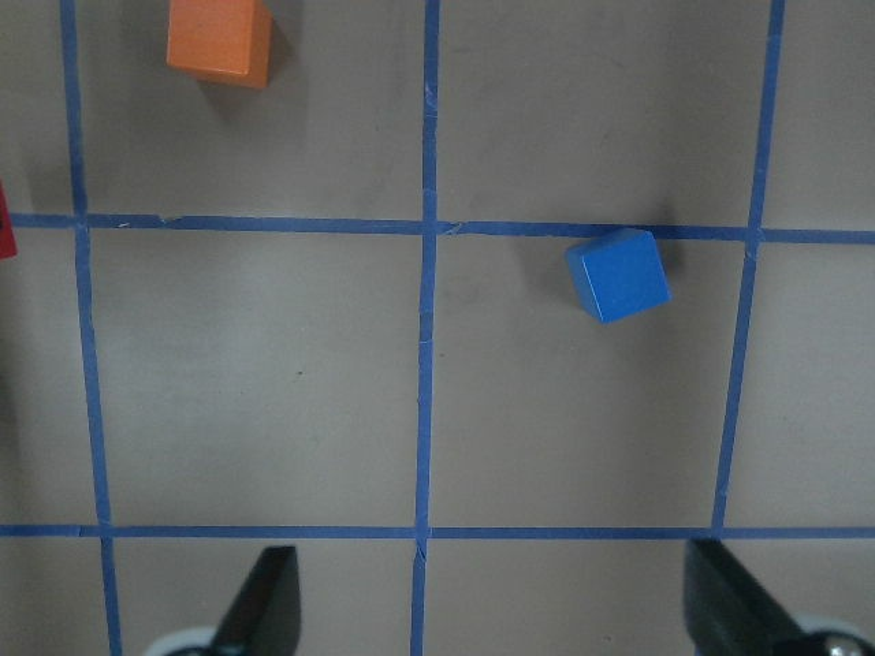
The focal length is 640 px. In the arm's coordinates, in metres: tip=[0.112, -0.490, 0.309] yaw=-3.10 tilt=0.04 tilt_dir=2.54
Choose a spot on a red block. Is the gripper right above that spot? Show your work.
Red block: at (7, 239)
Going straight down, the gripper lands at: (444, 349)
Offset right in the image ≈ -0.277 m
Offset up in the image ≈ 0.088 m
Image right, in the arm's axes = (cos(yaw), sin(yaw)) = (cos(-3.10), sin(-3.10)) = (-0.999, -0.042)
Image up, in the arm's axes = (-sin(yaw), cos(yaw)) = (0.042, -0.999)
Move = offset right · image right + offset up · image up = -0.277 · (-0.999, -0.042) + 0.088 · (0.042, -0.999) = (0.280, -0.076) m
Target = tip + move = (0.112, -0.490) + (0.280, -0.076) = (0.392, -0.566) m
Distance to move = √(0.280² + (-0.076)²) = 0.290 m
Lined up (within 0.02 m)? 0.290 ≥ 0.02, so no
